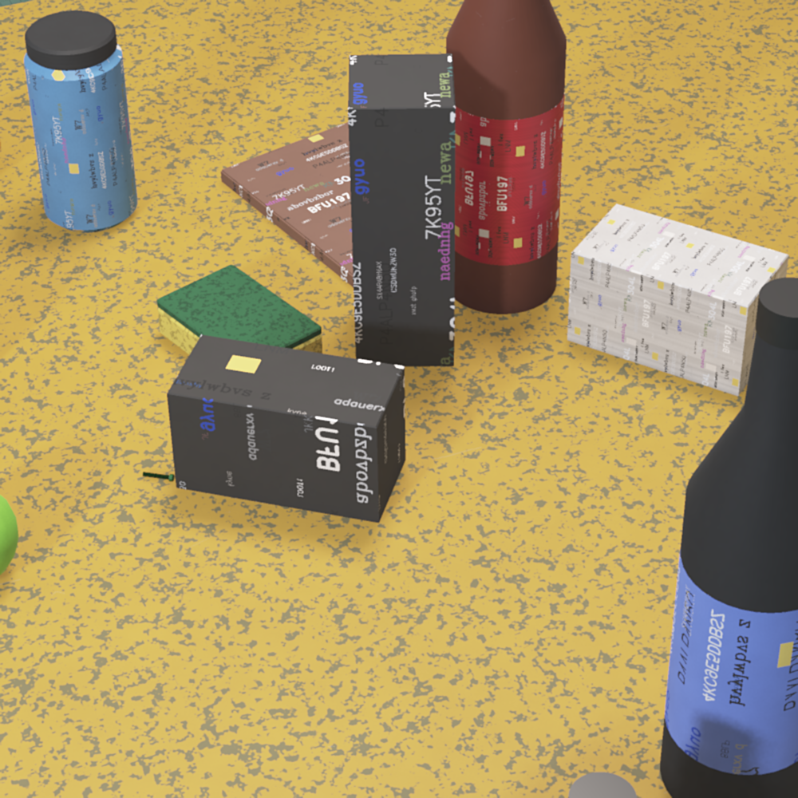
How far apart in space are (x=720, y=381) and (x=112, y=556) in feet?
1.317

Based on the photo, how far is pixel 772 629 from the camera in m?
0.968

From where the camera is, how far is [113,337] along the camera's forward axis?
4.560 feet

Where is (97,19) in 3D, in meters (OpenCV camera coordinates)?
(-0.206, -0.260, 1.432)

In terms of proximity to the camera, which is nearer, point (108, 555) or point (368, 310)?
point (108, 555)

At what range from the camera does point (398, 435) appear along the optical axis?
4.114 feet

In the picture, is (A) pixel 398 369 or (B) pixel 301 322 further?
(B) pixel 301 322

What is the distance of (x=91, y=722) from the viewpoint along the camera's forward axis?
111.7cm

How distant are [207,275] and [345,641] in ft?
1.093

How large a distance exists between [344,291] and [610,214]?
0.191 metres

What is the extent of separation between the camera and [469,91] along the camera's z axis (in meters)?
1.309

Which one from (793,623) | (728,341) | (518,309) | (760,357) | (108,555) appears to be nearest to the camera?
(760,357)

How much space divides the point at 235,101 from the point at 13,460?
448 millimetres

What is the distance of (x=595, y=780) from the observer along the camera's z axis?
92.5 centimetres

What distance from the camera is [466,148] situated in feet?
4.382

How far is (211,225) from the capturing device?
149.4 cm

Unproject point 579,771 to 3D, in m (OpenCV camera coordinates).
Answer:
(0.094, 0.193, 1.086)

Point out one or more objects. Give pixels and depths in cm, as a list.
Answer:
- box [403, 207]: 128.3 cm
